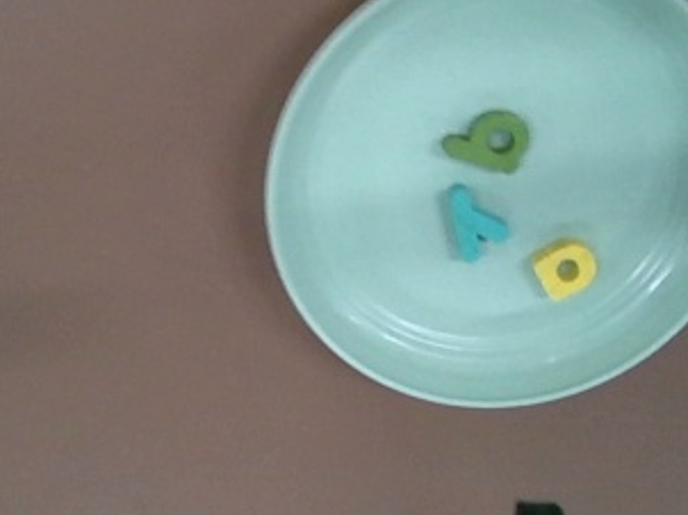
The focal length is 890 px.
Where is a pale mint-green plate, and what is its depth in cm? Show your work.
Location: (570, 37)
Opposite edges: (336, 352), (687, 1)
Size in pixels = sqrt((687 - 336)**2 + (352 - 1)**2) = 496 px
True size ~ 20.0 cm
Distance from the camera = focal length * true size / size in pixels = 890 * 20.0 / 496 = 35.9 cm
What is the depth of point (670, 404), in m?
0.426
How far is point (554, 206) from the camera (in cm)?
38.1
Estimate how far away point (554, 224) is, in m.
0.384
